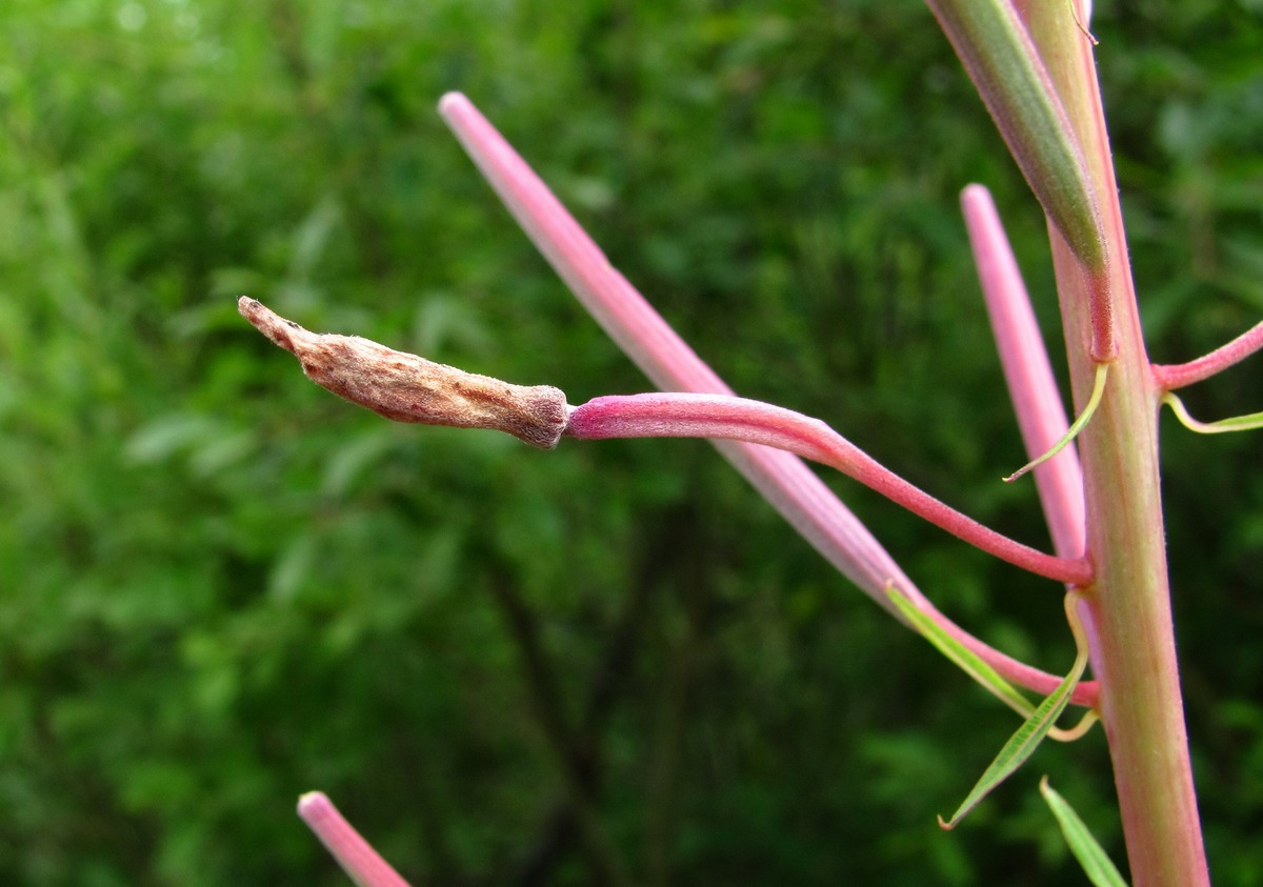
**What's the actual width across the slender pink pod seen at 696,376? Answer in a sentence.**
From the image, the width of the slender pink pod seen at 696,376 is estimated at 0.1 in.

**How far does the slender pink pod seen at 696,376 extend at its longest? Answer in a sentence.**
The real-world length of the slender pink pod seen at 696,376 comes to approximately 2.7 in.

